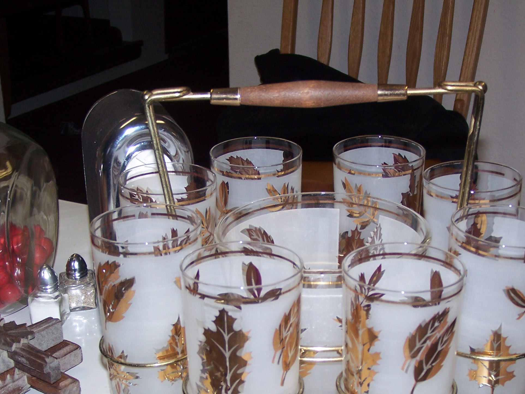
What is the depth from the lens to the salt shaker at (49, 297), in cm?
86.3
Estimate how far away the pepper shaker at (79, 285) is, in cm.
88.6
